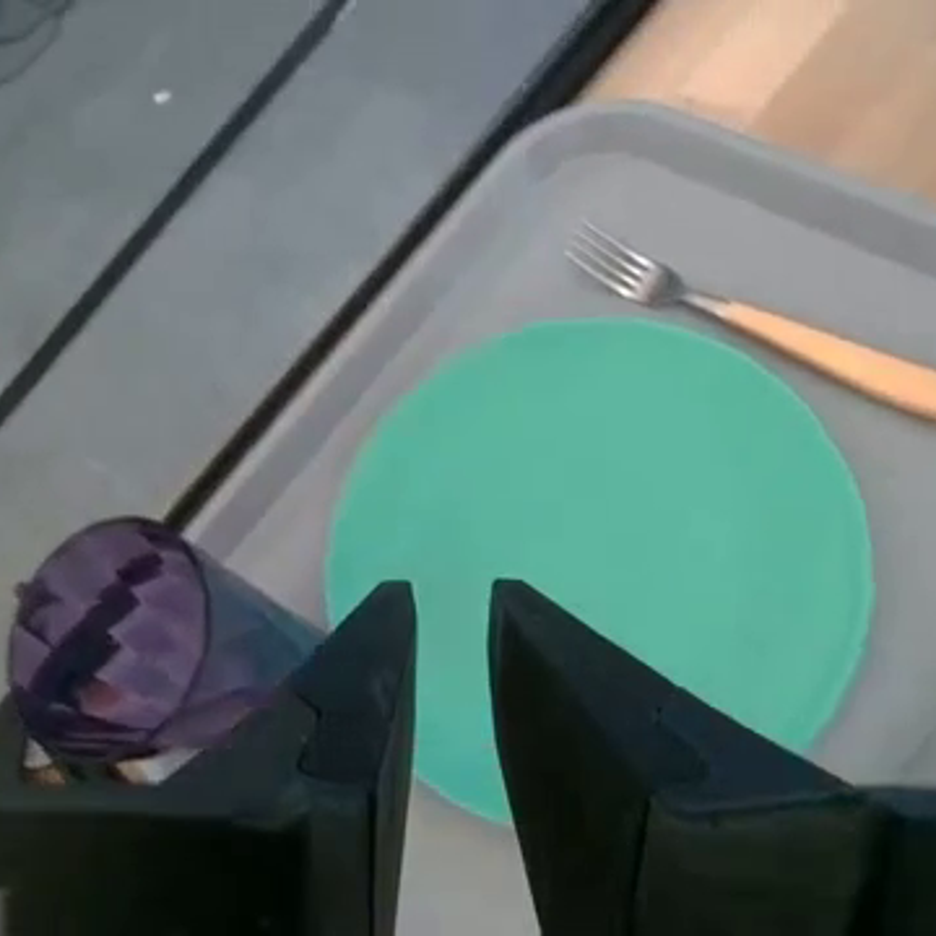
Is the left half of the image free of the purple cup?
no

Using clock directions with 12 straight ahead, is the purple cup nearer 3 o'clock or 9 o'clock for someone in front of the camera facing it?
3 o'clock

